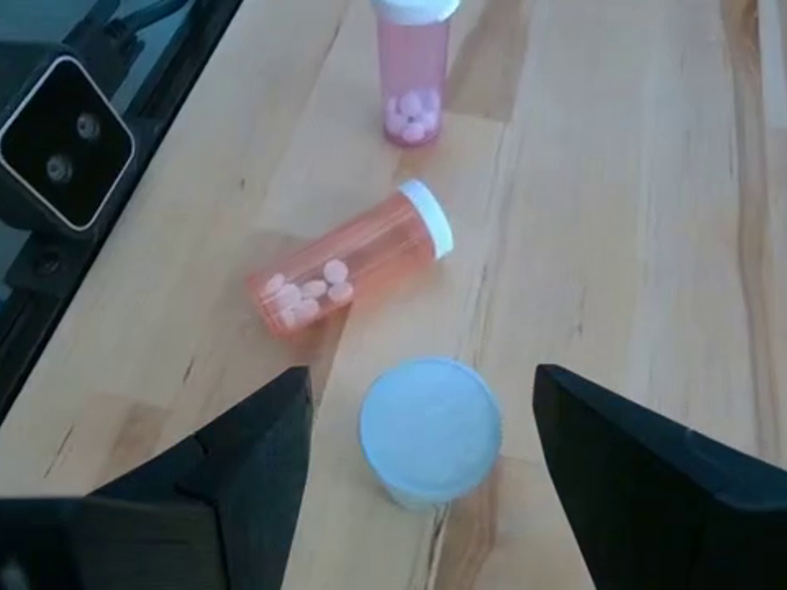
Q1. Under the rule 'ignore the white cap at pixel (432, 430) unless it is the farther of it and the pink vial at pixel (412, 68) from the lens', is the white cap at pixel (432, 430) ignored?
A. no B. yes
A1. B

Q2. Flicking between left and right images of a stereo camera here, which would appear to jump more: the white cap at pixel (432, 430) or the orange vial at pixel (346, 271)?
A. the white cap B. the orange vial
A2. A

